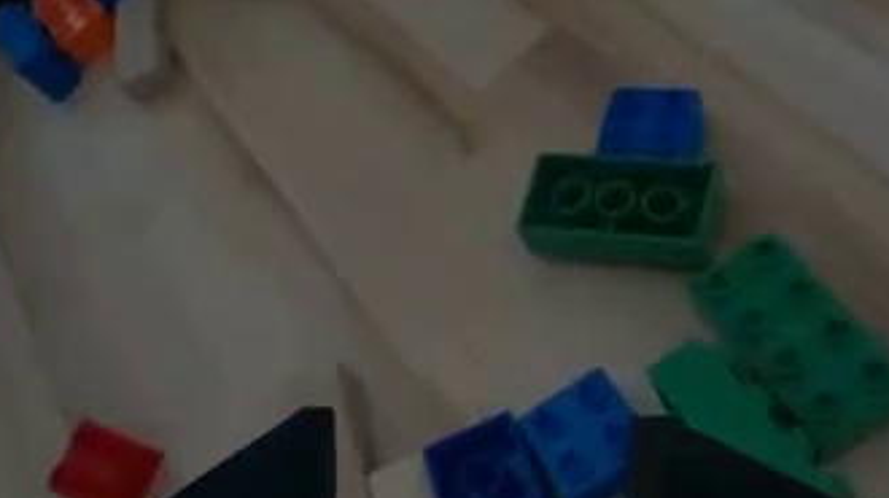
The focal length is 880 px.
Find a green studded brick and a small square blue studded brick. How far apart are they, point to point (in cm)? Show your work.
Green studded brick: pixel (612, 211), depth: about 30.5 cm
Small square blue studded brick: pixel (577, 423), depth: about 27.2 cm
Gap across the image: about 7.1 cm
Depth gap = 30.5 - 27.2 = 3.3 cm
Total distance = sqrt(gap across the image^2 + depth gap^2) = sqrt(7.1^2 + 3.3^2) = 7.8 cm
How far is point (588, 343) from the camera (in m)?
0.305
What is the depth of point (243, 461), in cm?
8.9
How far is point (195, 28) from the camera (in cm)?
47.5
